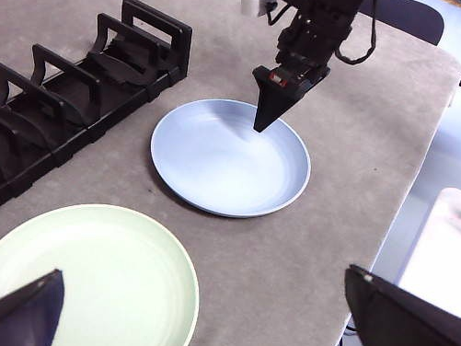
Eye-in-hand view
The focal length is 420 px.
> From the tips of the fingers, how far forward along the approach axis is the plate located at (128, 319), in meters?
Approx. 0.215 m
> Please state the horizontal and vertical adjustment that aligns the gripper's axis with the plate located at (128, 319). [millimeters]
72 mm left, then 169 mm down
